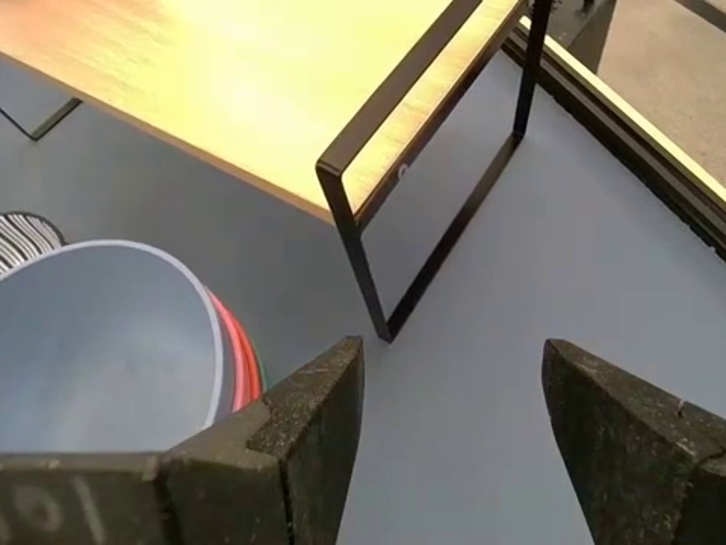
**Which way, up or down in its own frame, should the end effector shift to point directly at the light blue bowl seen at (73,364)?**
Down

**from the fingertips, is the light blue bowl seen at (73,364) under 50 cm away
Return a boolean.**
True

